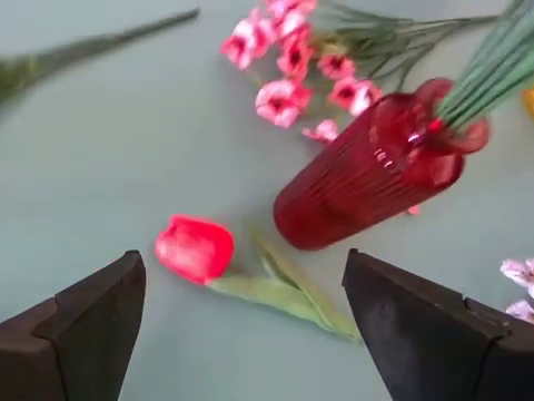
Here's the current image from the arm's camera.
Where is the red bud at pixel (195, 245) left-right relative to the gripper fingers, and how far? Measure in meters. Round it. left by 0.02
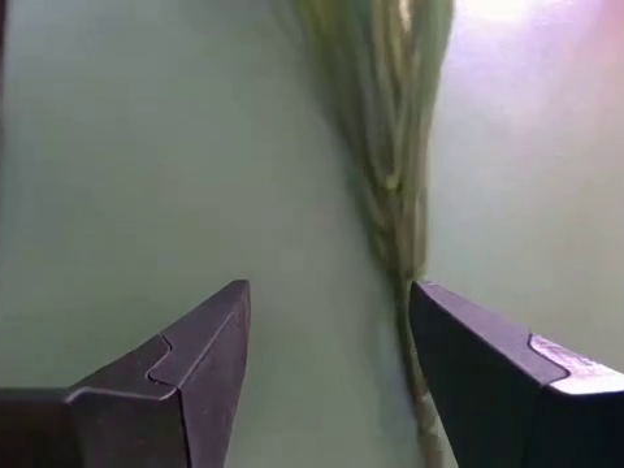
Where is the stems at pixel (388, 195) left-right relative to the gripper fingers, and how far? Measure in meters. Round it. right by 0.02
